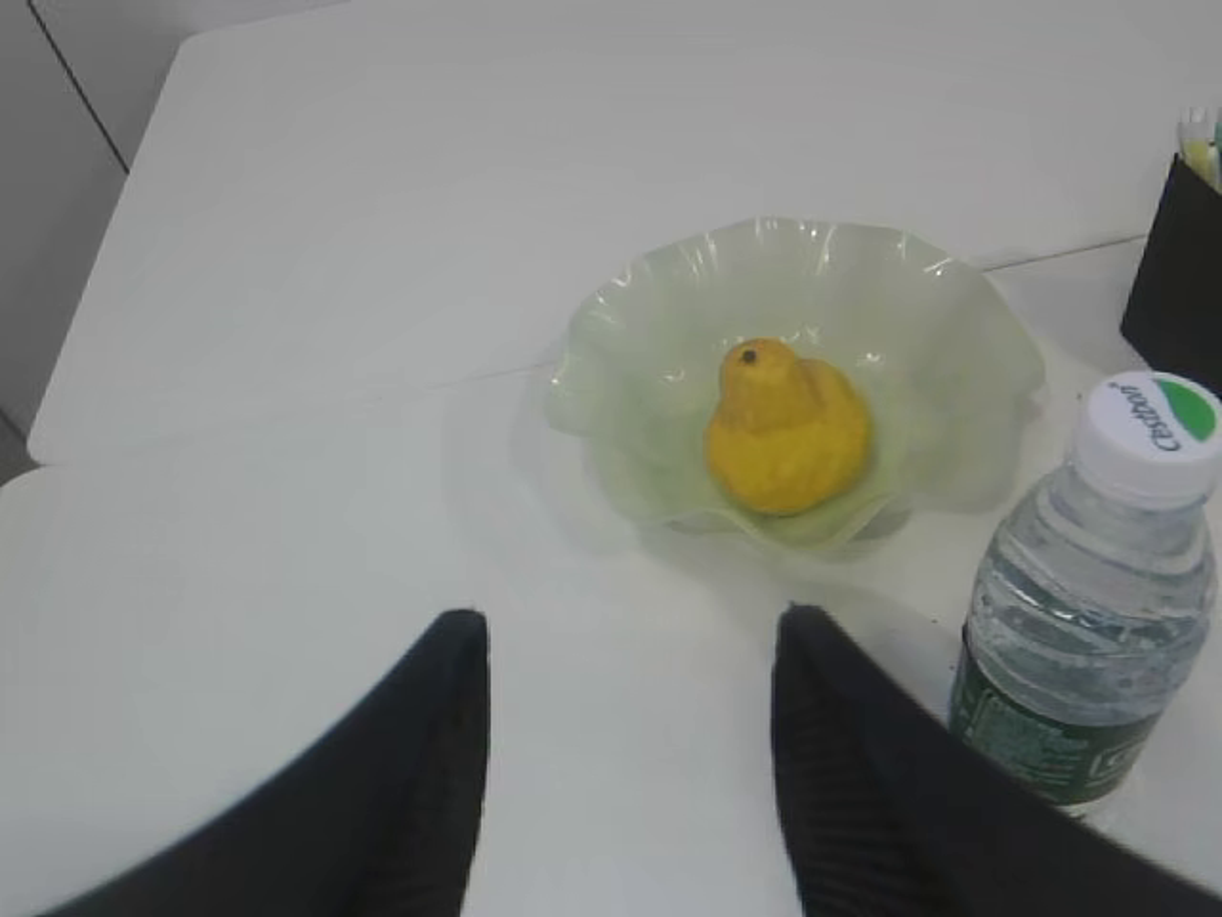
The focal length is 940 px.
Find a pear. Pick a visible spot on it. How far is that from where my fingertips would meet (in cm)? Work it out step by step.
Where the fingertips would meet: pixel (629, 675), depth ≈ 12.0 cm
Pear: pixel (785, 428), depth ≈ 39.6 cm
Forward = object depth − fingertip depth = 39.6 − 12.0 = 27.6 cm
Right of the fingertips ≈ 7.1 cm
Down from the fingertips ≈ -3.1 cm
Straight-line distance = √(forward² + right² + down²) = √(27.6² + 7.1² + (-3.1)²) = 28.7 cm
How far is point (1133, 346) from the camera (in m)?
0.486
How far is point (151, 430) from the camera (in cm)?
53.8
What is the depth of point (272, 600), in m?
0.443
